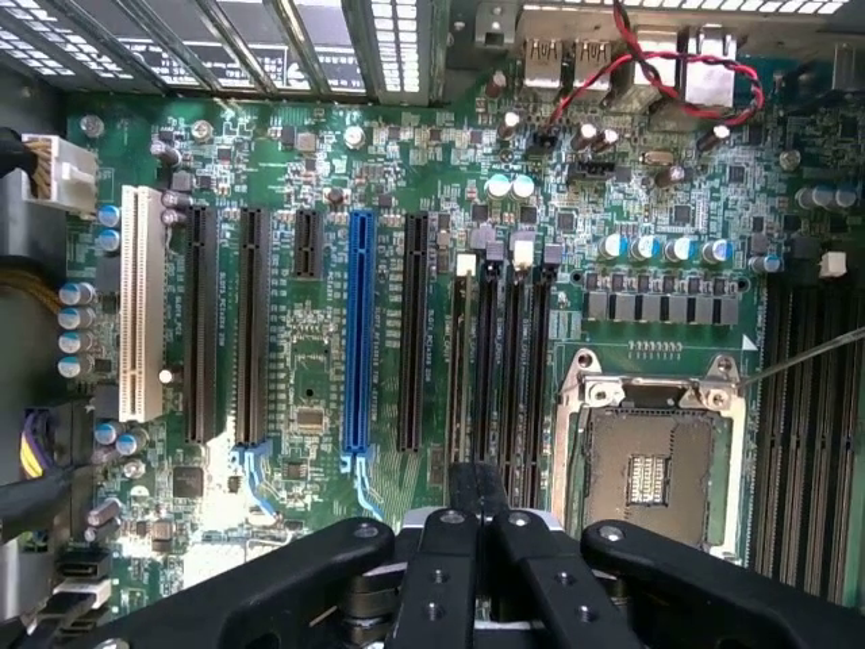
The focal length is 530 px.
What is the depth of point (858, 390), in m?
0.21
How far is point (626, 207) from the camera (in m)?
0.21
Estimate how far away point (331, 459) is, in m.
0.21
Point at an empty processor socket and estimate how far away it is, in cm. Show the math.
Pixel: (653, 467)
Opposite edges: (585, 468), (708, 480)
Size in pixels = √((708 − 585)² + (480 − 468)²) = 124 px
Actual size ≈ 5.1 cm
Depth = focal length × actual size / size in pixels = 530 × 5.1 / 124 = 21.8 cm
